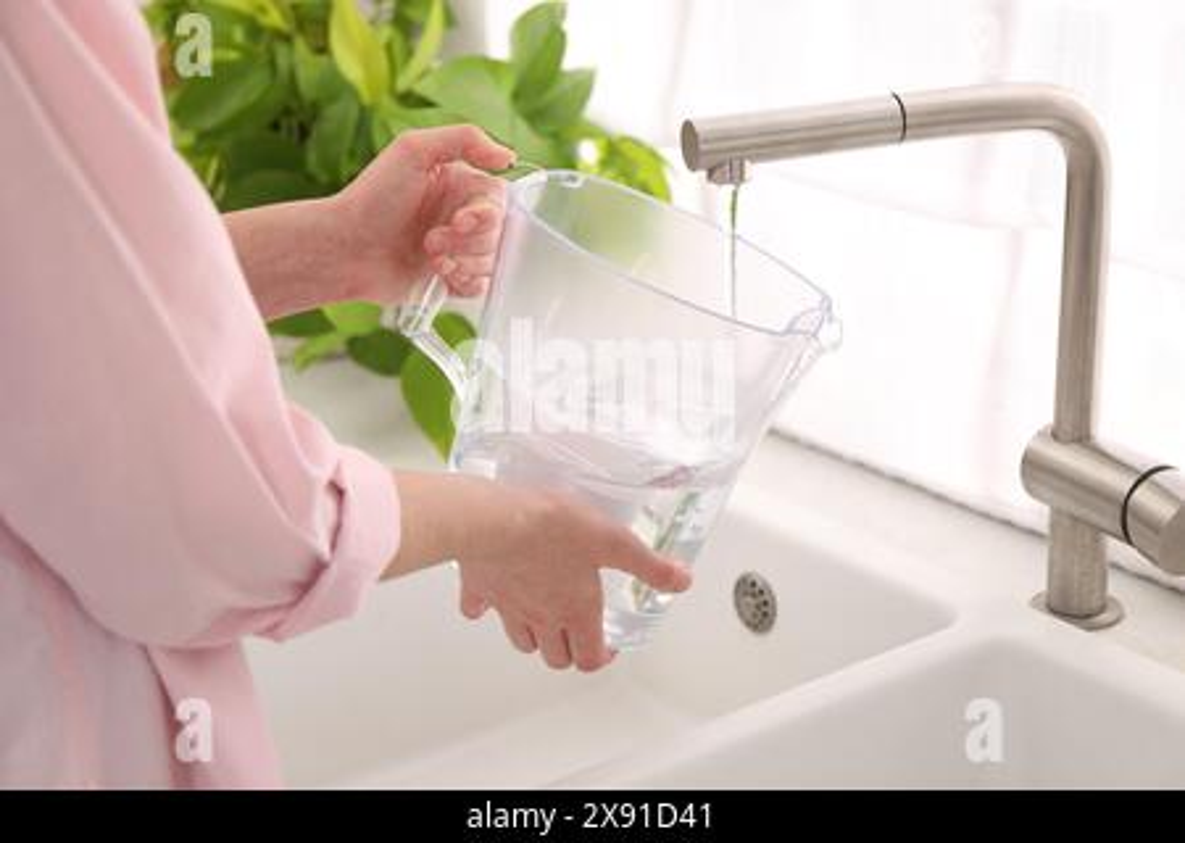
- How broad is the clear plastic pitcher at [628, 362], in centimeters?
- 17.8 cm
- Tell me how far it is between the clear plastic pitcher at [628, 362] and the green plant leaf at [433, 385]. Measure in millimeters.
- 738 mm
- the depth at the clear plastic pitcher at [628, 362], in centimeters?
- 131.3 cm
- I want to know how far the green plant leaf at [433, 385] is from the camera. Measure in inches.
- 80.3 in
